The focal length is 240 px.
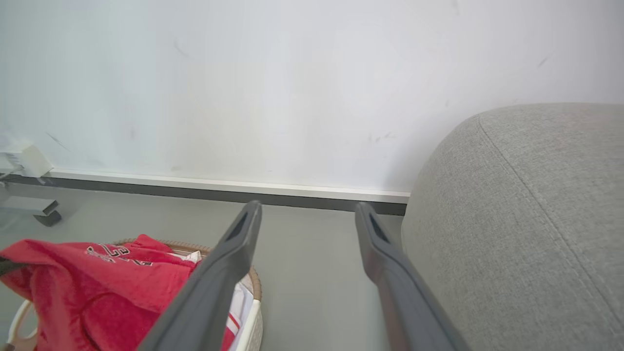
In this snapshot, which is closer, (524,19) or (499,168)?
(499,168)

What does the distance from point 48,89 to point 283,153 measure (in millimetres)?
560

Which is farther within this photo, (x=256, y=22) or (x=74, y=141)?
(x=74, y=141)

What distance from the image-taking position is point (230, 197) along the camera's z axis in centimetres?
63.9

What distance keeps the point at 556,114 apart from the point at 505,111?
48 mm

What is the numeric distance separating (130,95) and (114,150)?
19.7 cm

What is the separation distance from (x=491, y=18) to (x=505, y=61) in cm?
6.9

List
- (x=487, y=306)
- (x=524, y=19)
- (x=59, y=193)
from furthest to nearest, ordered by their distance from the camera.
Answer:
(x=59, y=193) → (x=524, y=19) → (x=487, y=306)

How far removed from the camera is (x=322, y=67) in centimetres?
39.5

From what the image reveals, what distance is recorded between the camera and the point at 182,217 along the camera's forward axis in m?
0.618

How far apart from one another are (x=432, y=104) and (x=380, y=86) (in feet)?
0.315

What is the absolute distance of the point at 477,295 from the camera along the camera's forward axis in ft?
0.582

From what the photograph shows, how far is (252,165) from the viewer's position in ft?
1.842

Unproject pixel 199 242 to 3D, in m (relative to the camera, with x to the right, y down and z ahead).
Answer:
(-0.262, 0.115, 0.555)

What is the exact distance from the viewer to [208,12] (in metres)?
0.365

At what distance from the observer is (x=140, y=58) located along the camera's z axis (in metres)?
0.430

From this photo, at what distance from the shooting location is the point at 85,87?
0.489m

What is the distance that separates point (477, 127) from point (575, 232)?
157 mm

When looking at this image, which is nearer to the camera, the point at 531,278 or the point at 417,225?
the point at 531,278

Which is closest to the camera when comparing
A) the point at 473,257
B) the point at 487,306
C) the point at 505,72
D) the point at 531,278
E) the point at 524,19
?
the point at 531,278

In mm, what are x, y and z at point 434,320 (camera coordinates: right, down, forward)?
(30, 31, 56)

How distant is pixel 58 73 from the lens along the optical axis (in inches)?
18.63

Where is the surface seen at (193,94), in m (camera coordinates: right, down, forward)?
(-0.233, -0.195, 0.464)
